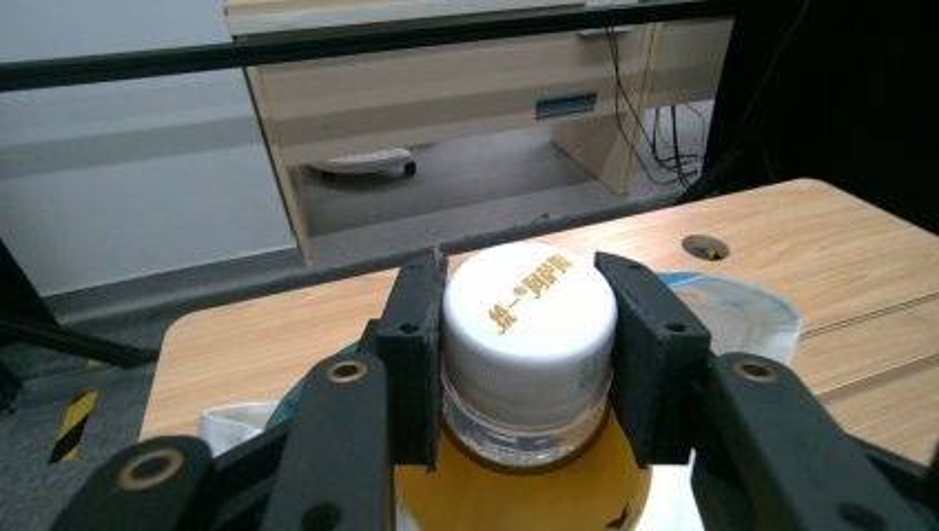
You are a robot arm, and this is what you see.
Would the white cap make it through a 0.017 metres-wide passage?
no
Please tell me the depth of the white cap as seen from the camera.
roughly 0.087 metres
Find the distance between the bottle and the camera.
roughly 0.088 metres
